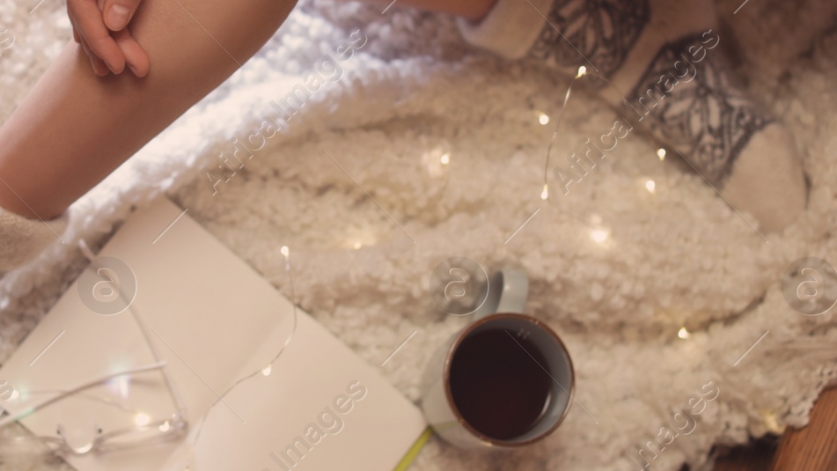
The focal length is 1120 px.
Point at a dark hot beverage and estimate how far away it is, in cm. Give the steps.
Pixel: (499, 382)
Edge pixels: (475, 330), (523, 434)
Apparent span = sqrt((523 - 475)^2 + (434 - 330)^2) = 115 px
Physical span: about 7.3 cm
Distance from the camera = focal length * physical span / apparent span = 1120 * 7.3 / 115 = 71.1 cm
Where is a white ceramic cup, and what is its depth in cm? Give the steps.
Pixel: (530, 340)
Edge pixels: (458, 445), (527, 275)
Apparent span = sqrt((527 - 458)^2 + (445 - 275)^2) = 183 px
Physical span: about 11.5 cm
Distance from the camera = focal length * physical span / apparent span = 1120 * 11.5 / 183 = 70.4 cm
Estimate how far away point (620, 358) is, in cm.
77.8
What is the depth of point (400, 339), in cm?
77.6
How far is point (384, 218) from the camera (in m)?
0.802
